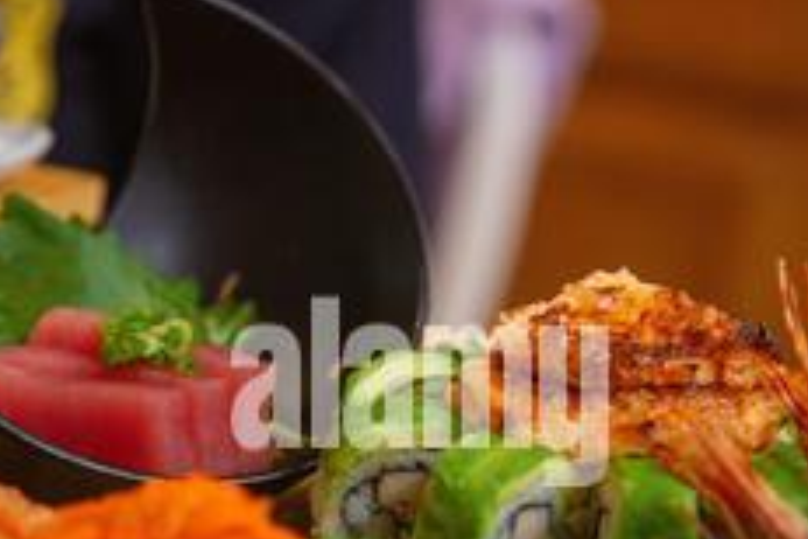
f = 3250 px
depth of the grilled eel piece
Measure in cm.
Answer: 71.4
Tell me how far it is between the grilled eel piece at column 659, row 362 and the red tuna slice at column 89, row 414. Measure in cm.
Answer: 13.0
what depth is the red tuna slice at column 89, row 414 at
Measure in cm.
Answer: 73.6
